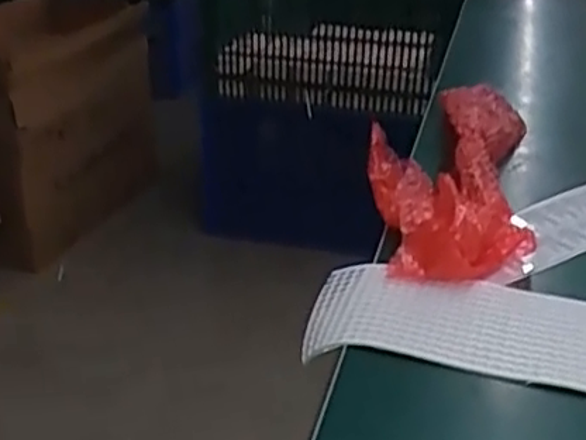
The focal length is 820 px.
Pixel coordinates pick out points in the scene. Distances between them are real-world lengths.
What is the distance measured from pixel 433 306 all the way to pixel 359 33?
50.01 inches

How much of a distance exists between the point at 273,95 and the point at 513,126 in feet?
3.376

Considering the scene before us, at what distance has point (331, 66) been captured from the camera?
72.61 inches

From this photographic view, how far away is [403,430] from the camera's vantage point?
0.553 m

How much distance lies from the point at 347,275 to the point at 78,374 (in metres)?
1.034

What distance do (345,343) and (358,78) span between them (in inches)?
51.93

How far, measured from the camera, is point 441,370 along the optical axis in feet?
1.948

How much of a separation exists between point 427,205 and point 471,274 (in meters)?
0.103

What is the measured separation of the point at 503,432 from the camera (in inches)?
21.63

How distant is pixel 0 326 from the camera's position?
157.4 cm

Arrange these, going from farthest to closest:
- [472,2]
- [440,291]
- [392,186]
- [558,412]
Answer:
[472,2] > [392,186] > [440,291] > [558,412]

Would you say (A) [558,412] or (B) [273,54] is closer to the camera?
(A) [558,412]

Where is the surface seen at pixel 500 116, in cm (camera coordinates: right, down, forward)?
(24.4, -12.2, 96.4)

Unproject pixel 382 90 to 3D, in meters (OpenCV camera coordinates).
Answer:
(0.207, -0.299, 1.894)

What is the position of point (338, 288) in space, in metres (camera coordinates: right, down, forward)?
(0.039, 0.059, 0.703)

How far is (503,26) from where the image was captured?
183.7 cm

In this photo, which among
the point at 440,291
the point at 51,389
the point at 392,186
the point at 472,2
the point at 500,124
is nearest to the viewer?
the point at 440,291

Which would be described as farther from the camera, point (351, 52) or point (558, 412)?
point (351, 52)

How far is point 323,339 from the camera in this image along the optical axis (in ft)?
2.087

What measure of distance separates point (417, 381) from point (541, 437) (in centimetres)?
9.1

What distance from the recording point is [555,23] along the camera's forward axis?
2.490 m

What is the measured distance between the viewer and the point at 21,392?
61.04 inches

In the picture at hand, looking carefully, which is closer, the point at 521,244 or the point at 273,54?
the point at 521,244
